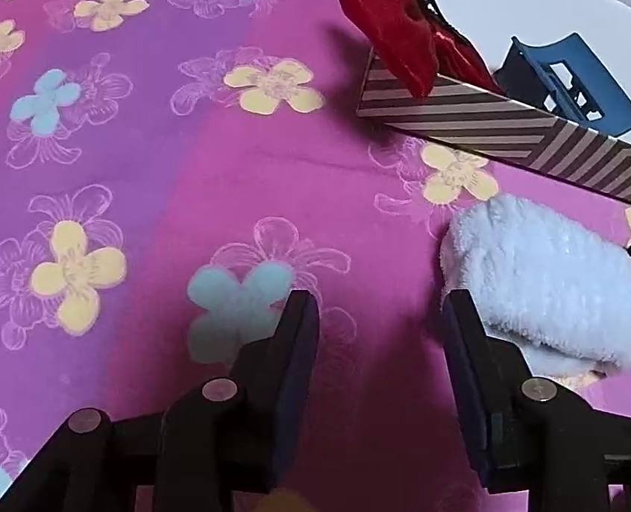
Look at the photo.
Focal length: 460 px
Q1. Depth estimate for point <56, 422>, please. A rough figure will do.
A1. 0.13 meters.

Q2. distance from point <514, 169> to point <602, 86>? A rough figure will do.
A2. 0.06 meters.

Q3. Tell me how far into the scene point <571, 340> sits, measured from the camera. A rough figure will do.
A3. 0.13 meters.

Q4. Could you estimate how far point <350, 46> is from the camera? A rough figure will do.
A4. 0.21 meters.

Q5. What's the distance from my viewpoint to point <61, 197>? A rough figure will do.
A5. 0.16 meters.

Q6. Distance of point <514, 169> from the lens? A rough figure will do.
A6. 0.19 meters.

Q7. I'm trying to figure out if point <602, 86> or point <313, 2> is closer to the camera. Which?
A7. Point <602, 86>.

